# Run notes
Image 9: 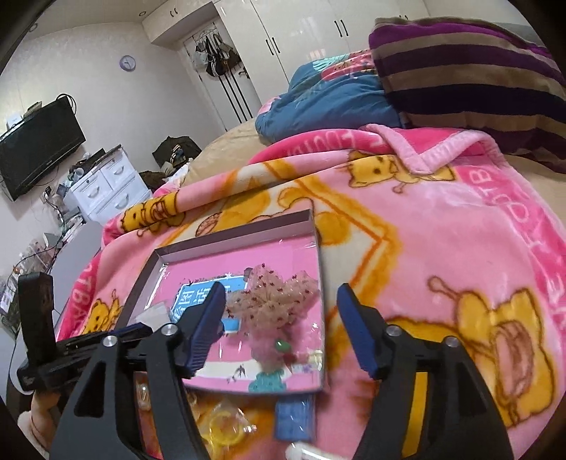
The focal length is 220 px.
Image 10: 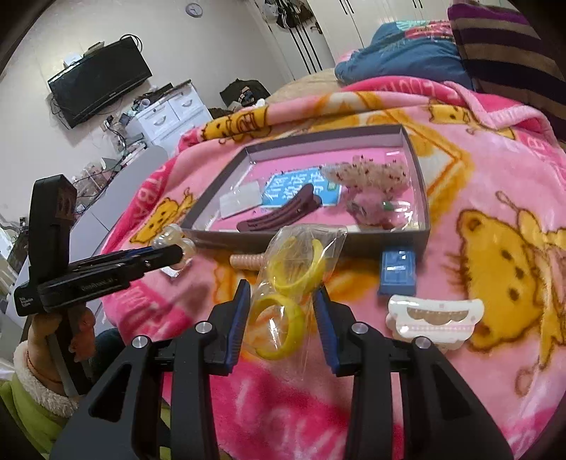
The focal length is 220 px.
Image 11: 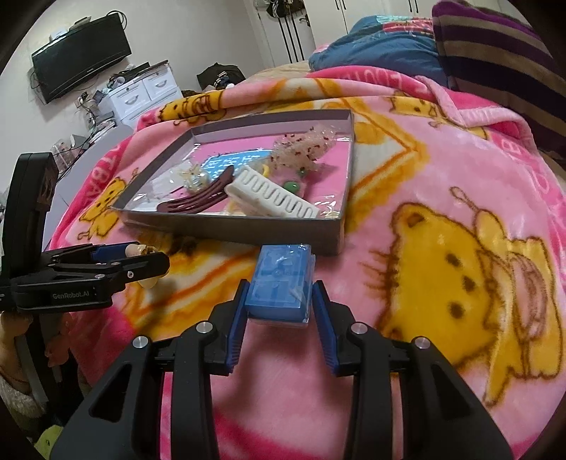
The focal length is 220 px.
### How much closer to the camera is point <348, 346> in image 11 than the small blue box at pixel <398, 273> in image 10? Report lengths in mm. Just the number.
79

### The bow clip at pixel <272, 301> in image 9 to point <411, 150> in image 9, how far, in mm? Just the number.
358

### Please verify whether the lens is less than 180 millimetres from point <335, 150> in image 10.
No.

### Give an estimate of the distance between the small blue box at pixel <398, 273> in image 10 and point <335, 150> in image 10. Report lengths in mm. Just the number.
268

